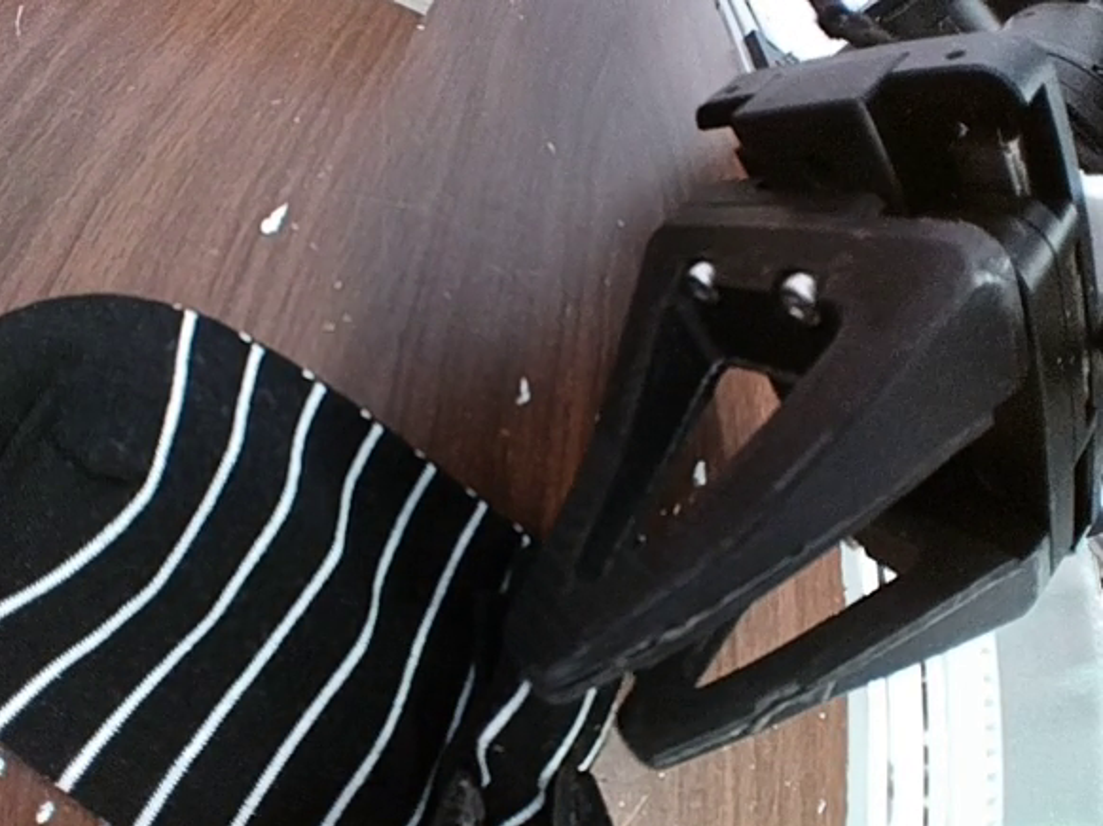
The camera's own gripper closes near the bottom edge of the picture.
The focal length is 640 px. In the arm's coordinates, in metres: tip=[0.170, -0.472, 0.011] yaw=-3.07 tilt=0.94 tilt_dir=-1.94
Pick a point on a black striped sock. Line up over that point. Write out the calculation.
Black striped sock: pixel (190, 582)
Spot straight below the gripper: (519, 798)
Offset right in the picture ≈ -0.053 m
Offset up in the picture ≈ 0.031 m
Picture right, in the arm's axes = (cos(yaw), sin(yaw)) = (cos(-3.07), sin(-3.07)) = (-0.997, -0.072)
Picture up, in the arm's axes = (-sin(yaw), cos(yaw)) = (0.072, -0.997)
Move = offset right × picture right + offset up × picture up = -0.053 × (-0.997, -0.072) + 0.031 × (0.072, -0.997) = (0.055, -0.027) m
Goal = tip + move = (0.170, -0.472) + (0.055, -0.027) = (0.225, -0.499) m
Distance to move = √(0.055² + (-0.027)²) = 0.061 m
Lined up already (within 0.02 m)? 0.061 ≥ 0.02, so no
